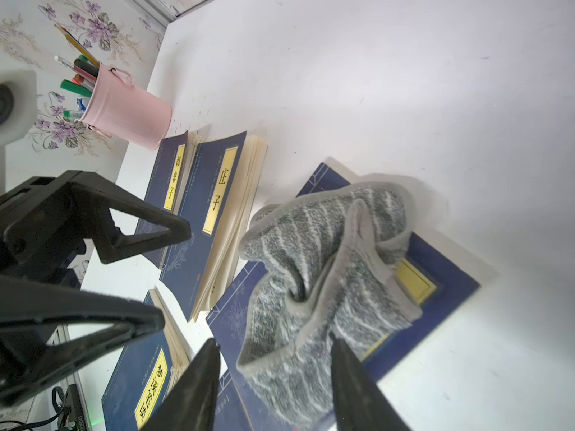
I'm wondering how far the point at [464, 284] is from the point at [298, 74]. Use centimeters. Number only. 22.6
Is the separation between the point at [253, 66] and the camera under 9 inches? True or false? false
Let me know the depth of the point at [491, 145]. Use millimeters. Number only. 151
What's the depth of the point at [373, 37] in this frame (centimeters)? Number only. 21.4
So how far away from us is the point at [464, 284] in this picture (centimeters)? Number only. 14.5
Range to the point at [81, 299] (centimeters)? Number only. 10.8
